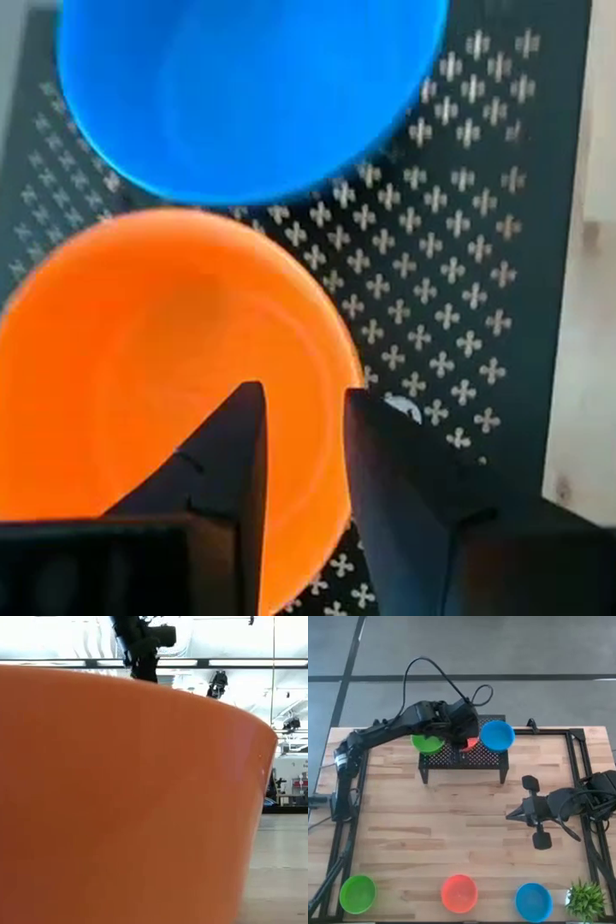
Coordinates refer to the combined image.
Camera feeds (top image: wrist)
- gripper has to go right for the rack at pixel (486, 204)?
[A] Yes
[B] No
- [A] Yes
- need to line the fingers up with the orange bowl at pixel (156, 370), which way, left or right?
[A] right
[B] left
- [B] left
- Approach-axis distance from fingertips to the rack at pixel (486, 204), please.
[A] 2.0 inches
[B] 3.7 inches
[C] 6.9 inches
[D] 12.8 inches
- [B] 3.7 inches
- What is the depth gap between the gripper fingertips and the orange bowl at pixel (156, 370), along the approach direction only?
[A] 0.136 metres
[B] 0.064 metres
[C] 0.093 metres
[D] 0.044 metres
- [C] 0.093 metres
